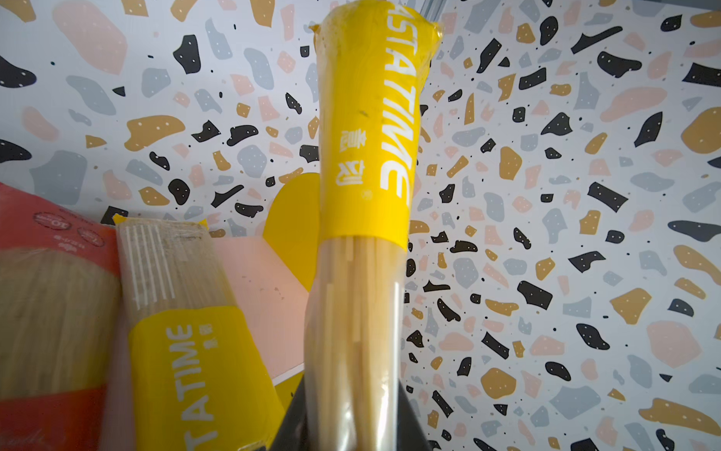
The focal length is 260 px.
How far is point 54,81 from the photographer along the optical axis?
281 mm

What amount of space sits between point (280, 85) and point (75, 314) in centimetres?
40.2

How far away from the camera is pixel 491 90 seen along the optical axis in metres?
0.54

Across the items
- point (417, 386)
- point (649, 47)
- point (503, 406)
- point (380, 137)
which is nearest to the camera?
point (380, 137)

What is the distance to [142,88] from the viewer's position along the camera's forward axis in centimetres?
33.3

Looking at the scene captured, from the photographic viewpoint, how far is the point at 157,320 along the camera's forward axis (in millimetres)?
178

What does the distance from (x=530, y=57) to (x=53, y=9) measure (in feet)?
2.19

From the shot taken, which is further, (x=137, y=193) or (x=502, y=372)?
(x=502, y=372)

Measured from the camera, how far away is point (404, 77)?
0.284 ft

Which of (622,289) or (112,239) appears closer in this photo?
(112,239)

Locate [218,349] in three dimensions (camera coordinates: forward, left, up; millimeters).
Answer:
(180, 103, -84)

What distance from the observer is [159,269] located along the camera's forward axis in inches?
8.46

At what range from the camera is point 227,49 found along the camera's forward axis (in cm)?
37.6

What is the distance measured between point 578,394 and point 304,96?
2.281 ft

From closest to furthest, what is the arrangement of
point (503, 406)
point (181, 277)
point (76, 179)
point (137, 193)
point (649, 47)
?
point (181, 277), point (76, 179), point (137, 193), point (649, 47), point (503, 406)

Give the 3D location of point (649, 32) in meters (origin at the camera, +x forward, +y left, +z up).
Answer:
(0.422, -0.437, 0.272)

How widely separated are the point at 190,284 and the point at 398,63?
8.94 inches

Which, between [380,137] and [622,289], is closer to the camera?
[380,137]

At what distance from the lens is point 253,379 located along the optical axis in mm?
177

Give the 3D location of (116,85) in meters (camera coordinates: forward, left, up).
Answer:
(0.316, 0.295, 0.158)

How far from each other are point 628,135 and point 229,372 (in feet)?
2.03

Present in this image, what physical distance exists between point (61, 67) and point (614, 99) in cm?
75.1

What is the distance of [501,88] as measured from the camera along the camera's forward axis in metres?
0.53
